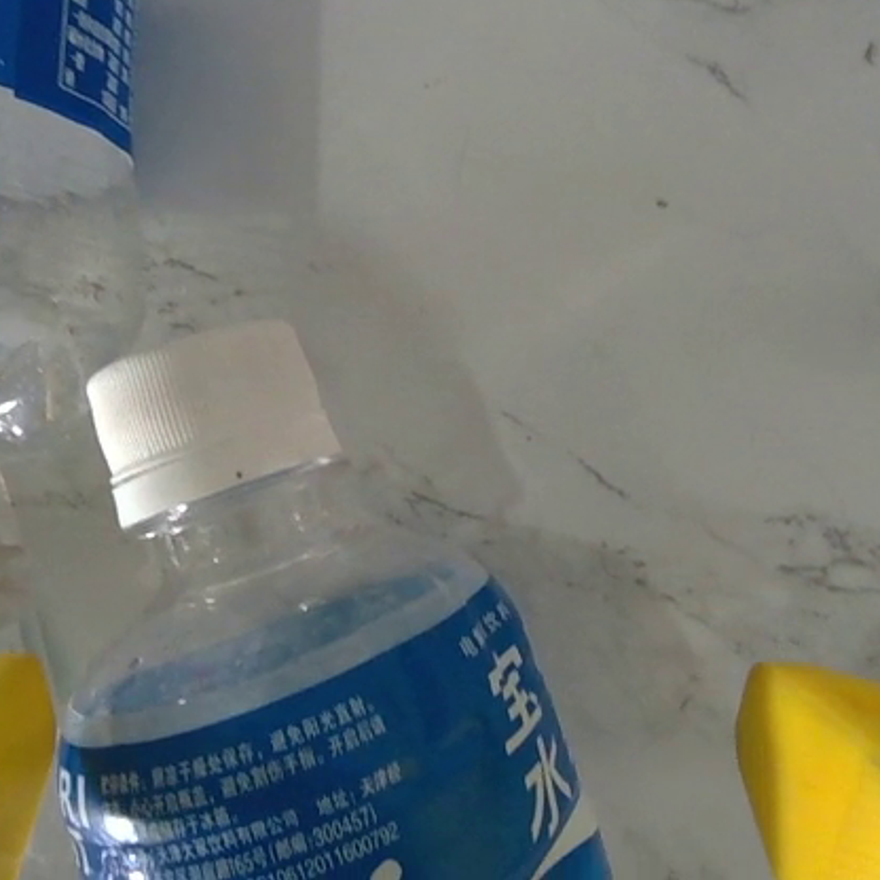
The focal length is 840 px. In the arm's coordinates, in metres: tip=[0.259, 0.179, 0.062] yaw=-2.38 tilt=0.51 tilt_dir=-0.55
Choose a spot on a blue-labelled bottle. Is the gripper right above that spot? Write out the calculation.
Blue-labelled bottle: at (328, 707)
Where the gripper would land: (396, 702)
Offset right in the picture ≈ -0.007 m
Offset up in the picture ≈ 0.001 m
Picture right, in the arm's axes = (cos(yaw), sin(yaw)) = (cos(-2.38), sin(-2.38)) = (-0.724, -0.690)
Picture up, in the arm's axes = (-sin(yaw), cos(yaw)) = (0.690, -0.724)
Move = offset right × picture right + offset up × picture up = -0.007 × (-0.724, -0.690) + 0.001 × (0.690, -0.724) = (0.006, 0.004) m
Target = tip + move = (0.259, 0.179) + (0.006, 0.004) = (0.265, 0.183) m
Distance to move = √(0.006² + 0.004²) = 0.007 m
Lined up (within 0.02 m)? 0.007 < 0.02, so yes
